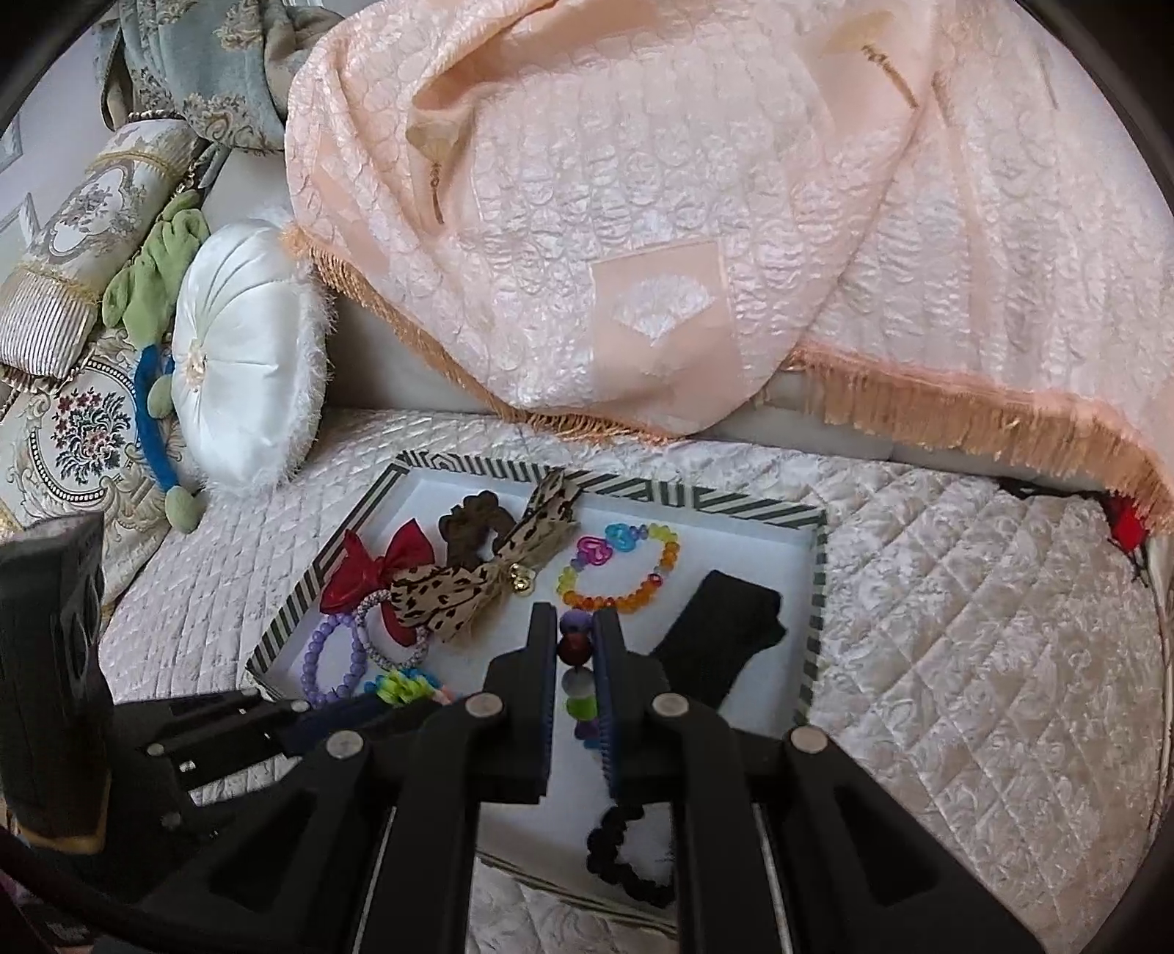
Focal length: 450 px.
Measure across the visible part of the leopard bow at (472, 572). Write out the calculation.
Physical size ~ 13.2 cm
Endpoints: (400, 621), (573, 505)
Size in pixels = sqrt((573 - 400)**2 + (621 - 505)**2) = 208 px
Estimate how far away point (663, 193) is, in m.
0.236
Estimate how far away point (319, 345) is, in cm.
40.9
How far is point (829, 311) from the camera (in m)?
0.217
